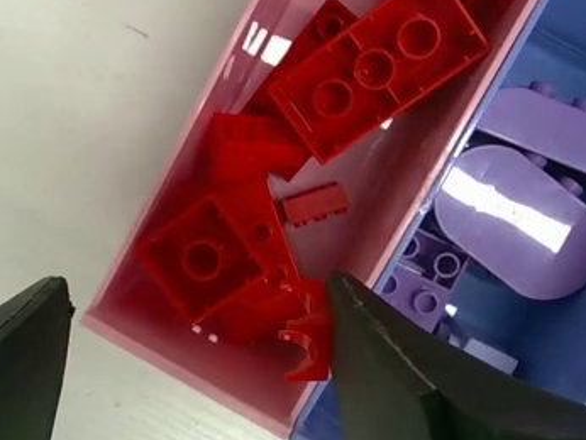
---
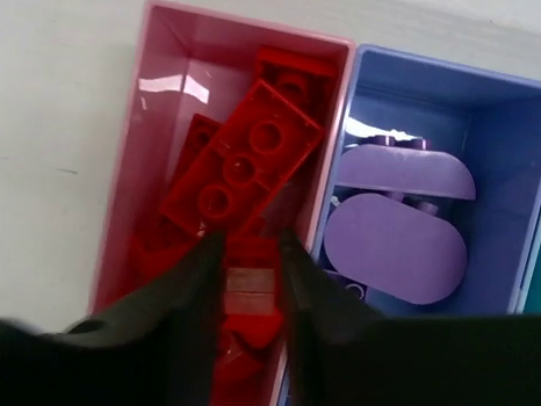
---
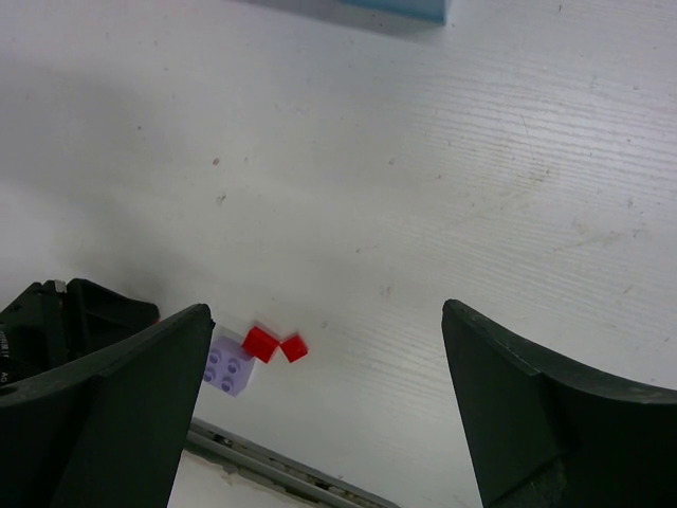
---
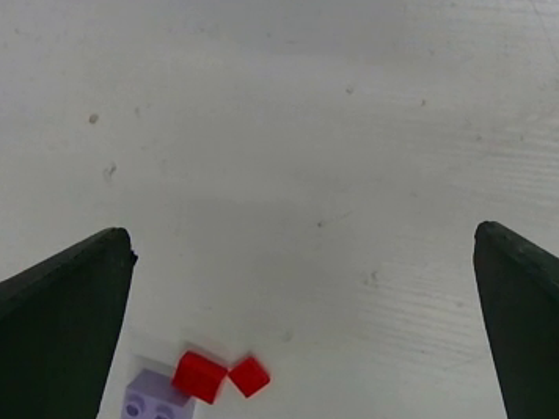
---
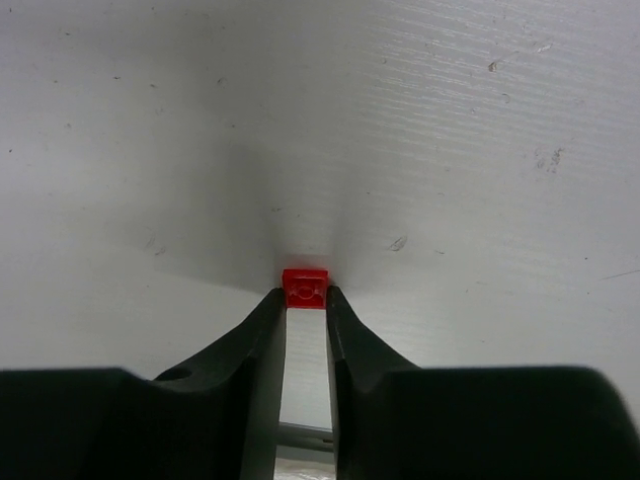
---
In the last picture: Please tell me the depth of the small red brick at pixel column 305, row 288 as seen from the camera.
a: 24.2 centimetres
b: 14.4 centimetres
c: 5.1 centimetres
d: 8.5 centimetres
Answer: b
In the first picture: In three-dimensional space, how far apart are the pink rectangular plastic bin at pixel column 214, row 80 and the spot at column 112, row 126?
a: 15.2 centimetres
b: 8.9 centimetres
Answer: b
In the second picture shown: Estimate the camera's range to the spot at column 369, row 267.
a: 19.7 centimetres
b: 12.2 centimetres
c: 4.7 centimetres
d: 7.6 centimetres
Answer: a
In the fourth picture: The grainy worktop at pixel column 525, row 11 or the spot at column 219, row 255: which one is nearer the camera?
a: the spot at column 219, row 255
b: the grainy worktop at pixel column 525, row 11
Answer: b
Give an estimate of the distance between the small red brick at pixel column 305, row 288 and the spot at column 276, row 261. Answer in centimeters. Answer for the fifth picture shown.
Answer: 1.4 centimetres
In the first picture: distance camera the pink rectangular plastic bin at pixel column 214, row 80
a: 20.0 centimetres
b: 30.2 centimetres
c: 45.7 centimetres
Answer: a
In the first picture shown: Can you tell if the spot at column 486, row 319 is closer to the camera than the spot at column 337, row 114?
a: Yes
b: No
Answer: b
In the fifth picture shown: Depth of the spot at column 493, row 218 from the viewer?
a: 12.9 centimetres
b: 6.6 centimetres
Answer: a
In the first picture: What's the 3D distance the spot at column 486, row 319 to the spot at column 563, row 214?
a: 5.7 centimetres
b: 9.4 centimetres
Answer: a
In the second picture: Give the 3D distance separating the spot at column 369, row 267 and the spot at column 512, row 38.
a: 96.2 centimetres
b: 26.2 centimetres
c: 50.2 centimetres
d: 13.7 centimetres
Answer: d
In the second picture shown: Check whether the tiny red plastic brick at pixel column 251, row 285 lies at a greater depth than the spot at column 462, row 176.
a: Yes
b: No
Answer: b
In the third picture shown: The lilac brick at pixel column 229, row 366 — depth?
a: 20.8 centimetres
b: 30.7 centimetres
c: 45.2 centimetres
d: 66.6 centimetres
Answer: b
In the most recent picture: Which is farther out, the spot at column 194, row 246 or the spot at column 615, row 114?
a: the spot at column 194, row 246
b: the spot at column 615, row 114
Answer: a
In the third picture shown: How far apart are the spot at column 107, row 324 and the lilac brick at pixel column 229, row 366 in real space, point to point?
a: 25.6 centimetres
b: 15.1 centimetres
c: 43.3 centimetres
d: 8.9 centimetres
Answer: d
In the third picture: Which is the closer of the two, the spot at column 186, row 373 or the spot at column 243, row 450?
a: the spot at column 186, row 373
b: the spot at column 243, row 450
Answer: a
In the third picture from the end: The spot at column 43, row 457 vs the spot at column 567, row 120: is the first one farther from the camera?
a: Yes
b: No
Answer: b
